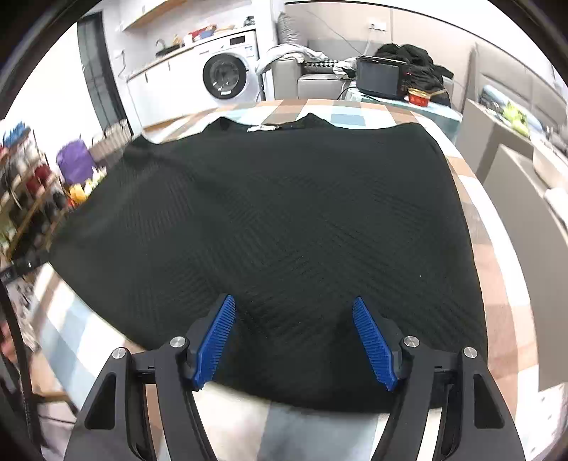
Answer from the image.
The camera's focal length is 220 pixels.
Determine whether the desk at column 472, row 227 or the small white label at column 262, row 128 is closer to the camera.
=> In the depth comparison of the desk at column 472, row 227 and the small white label at column 262, row 128, the closer one is the desk.
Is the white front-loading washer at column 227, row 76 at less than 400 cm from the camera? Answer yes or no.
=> yes
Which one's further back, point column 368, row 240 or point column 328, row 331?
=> When point column 368, row 240 and point column 328, row 331 are compared by camera distance, the farther is point column 368, row 240.
